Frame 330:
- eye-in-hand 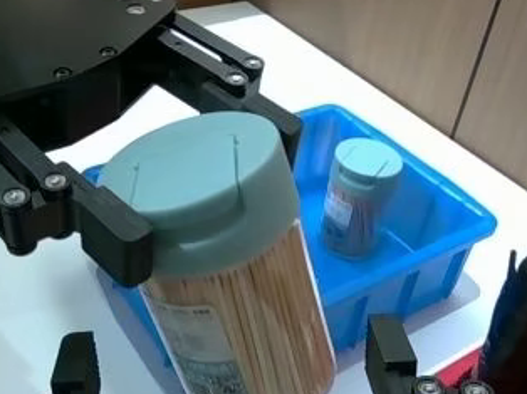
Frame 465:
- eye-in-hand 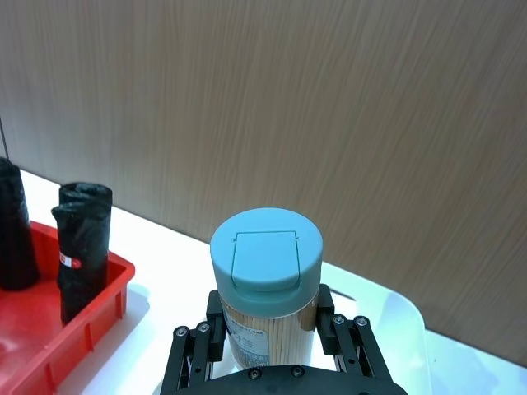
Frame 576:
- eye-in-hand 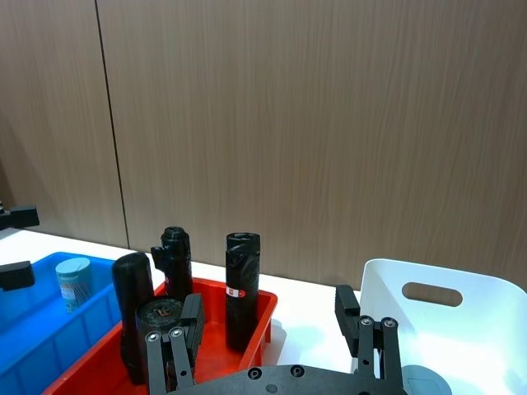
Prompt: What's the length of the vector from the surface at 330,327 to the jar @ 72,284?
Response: 41 cm.

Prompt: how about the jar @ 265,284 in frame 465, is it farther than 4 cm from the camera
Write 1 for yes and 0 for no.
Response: 1

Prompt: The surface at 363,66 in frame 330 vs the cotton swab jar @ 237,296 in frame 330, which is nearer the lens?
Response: The cotton swab jar @ 237,296 in frame 330.

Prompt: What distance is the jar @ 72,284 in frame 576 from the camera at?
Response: 50 cm.

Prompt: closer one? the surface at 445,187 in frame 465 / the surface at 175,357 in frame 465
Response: The surface at 175,357 in frame 465.

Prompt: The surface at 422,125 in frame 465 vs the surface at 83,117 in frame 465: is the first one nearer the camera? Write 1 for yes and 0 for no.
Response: 1

